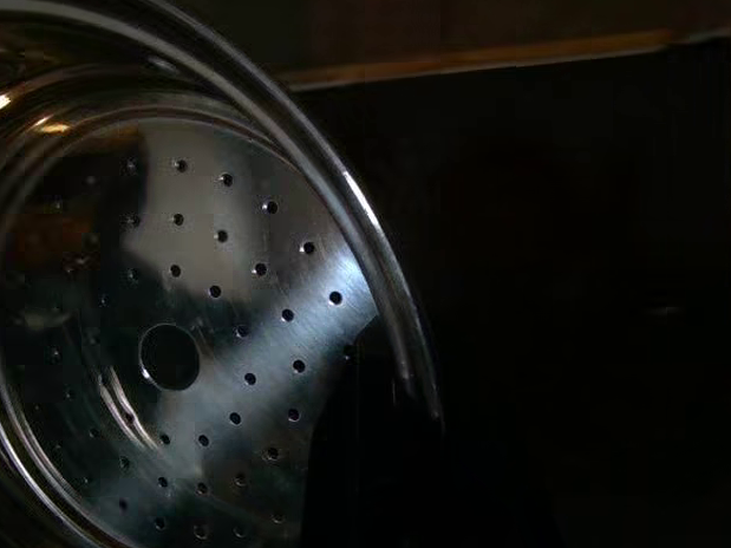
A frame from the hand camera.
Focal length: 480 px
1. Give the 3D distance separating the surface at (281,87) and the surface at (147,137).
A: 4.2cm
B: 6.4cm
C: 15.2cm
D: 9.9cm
D: 9.9cm
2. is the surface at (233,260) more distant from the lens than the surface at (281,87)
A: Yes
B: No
A: Yes
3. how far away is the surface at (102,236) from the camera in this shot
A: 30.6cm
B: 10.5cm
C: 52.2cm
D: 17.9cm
D: 17.9cm
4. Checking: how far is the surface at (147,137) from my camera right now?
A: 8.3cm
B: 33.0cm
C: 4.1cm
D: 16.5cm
D: 16.5cm
